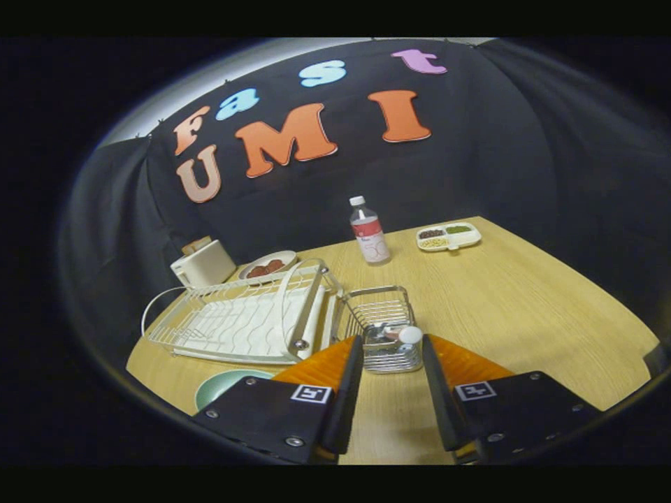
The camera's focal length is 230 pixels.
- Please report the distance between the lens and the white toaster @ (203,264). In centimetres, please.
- about 65 cm
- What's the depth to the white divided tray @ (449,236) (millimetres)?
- about 514 mm
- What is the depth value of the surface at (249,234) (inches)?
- about 32 in
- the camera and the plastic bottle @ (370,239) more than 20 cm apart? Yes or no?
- yes
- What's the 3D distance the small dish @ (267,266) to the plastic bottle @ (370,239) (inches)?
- about 14 in
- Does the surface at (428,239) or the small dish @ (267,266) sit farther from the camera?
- the small dish @ (267,266)
